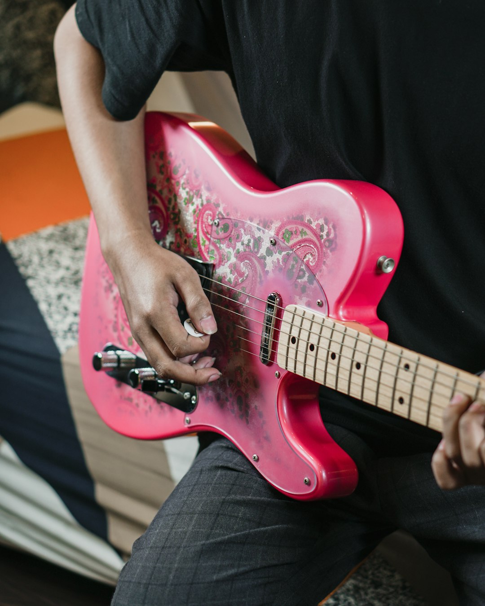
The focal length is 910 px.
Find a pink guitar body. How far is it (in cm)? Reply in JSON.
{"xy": [246, 270], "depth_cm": 86.6}
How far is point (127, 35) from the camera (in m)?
0.93
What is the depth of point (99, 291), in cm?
104.3
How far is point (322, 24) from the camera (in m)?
0.82
